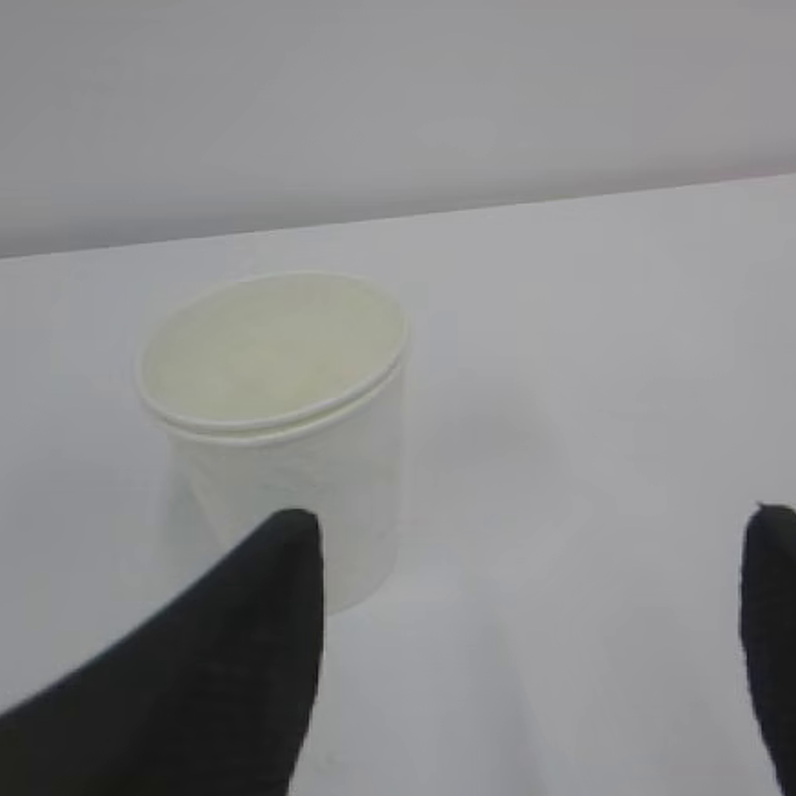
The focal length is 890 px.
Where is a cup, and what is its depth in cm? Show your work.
Location: (271, 378)
Edges: (169, 437), (403, 446)
Size in the image = √((403 - 169)² + (446 - 437)²) = 234 px
Physical size ≈ 6.4 cm
Distance = focal length × physical size / size in the image = 890 × 6.4 / 234 = 24.3 cm
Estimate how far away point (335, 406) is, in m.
0.224
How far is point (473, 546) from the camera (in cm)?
29.3
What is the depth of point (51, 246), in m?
0.485
